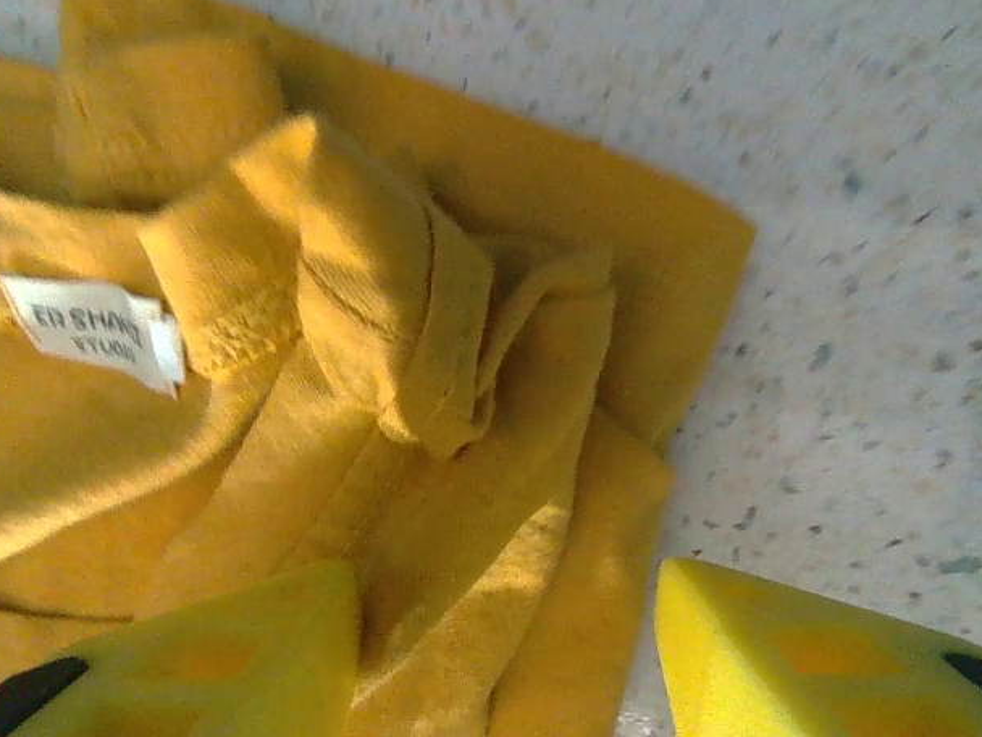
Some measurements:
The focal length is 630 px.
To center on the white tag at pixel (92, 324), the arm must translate left.
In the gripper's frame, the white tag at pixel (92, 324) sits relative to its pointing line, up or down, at 0.9 inches up.
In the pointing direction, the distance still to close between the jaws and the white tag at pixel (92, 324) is 1.7 inches.
